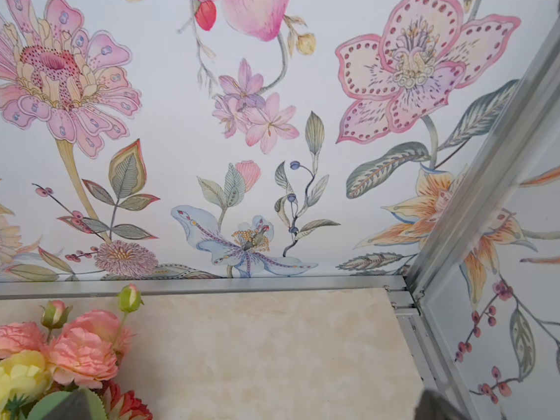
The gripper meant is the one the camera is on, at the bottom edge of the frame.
Input: By how much should the gripper move forward to bring its tips level with the red bloom at pixel (129, 416)?
Output: around 154 millimetres
Input: What's the sideways correction so the jaws line up with the red bloom at pixel (129, 416)?
Output: left: 124 millimetres
Input: In the end effector's frame, what's the up/down move from the current aim to the red bloom at pixel (129, 416)?
Output: down: 219 millimetres
